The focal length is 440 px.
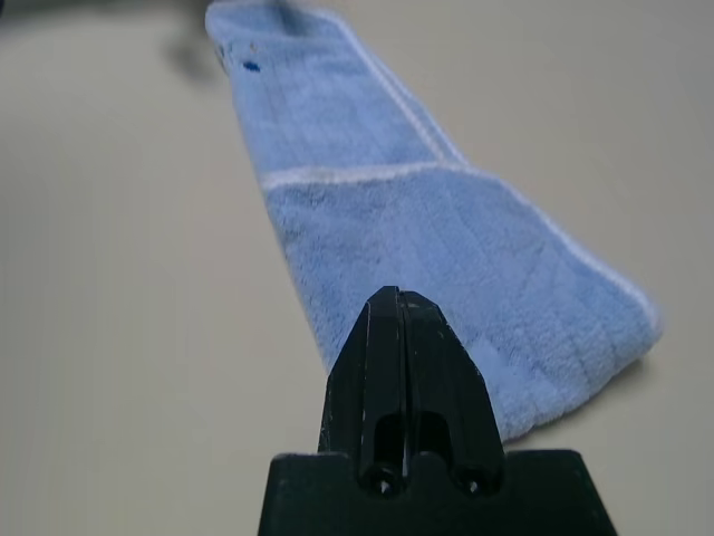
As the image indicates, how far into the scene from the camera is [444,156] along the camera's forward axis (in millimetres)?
241

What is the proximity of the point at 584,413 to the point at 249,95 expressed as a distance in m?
0.240

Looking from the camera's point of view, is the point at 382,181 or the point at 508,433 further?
the point at 382,181

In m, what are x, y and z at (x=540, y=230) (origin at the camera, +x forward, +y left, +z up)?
(0.187, -0.081, 0.016)

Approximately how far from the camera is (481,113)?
281 mm

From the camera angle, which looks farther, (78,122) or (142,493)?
(78,122)

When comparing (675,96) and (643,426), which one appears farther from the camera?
(675,96)

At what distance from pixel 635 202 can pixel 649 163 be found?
1.70 inches

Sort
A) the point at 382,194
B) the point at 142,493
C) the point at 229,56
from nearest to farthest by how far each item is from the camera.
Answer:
the point at 142,493 < the point at 382,194 < the point at 229,56

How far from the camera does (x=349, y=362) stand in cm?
9.3

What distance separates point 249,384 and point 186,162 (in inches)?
5.16

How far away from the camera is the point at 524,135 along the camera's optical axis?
0.889 ft

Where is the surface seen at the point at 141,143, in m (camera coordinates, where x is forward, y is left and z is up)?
(0.238, 0.114, 0.068)

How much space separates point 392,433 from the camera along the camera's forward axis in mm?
78

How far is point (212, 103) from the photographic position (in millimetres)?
266

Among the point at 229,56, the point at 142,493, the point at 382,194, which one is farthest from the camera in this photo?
the point at 229,56

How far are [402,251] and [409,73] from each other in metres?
0.176

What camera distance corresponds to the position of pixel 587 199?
0.241 meters

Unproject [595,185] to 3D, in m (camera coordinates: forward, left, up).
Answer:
(0.248, -0.139, 0.047)

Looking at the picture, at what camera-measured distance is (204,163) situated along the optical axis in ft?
0.765

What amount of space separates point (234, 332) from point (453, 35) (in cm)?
29.9

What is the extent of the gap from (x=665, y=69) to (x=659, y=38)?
0.057 meters

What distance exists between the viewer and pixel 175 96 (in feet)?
0.876
